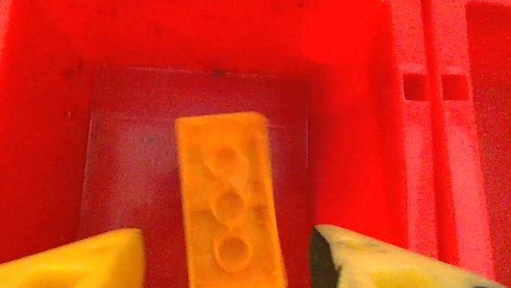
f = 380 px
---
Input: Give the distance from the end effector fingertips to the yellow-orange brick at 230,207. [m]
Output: 0.025 meters
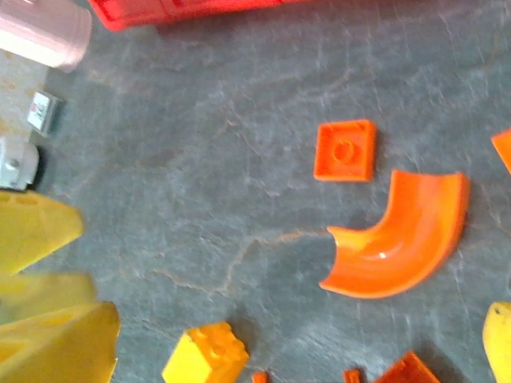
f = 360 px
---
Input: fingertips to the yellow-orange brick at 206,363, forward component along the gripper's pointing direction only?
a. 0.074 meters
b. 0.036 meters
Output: a.
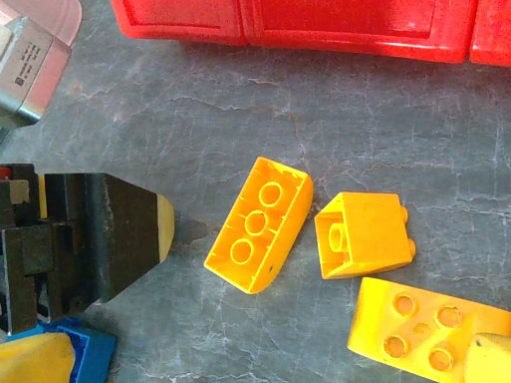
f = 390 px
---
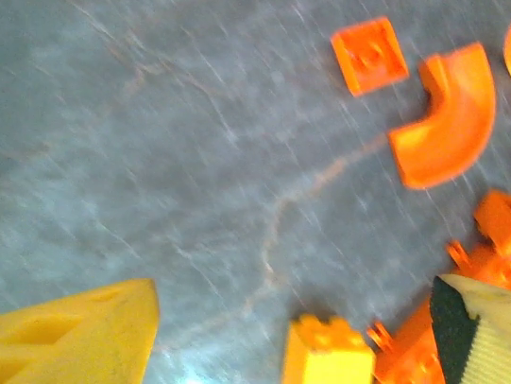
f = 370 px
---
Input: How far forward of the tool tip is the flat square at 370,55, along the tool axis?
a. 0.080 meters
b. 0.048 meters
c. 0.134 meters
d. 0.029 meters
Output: c.
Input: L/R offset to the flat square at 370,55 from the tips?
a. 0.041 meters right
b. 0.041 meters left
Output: a.
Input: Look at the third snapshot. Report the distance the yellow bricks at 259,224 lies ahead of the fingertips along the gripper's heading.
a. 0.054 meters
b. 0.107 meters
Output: b.
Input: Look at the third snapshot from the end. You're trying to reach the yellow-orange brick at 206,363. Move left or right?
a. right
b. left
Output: b.
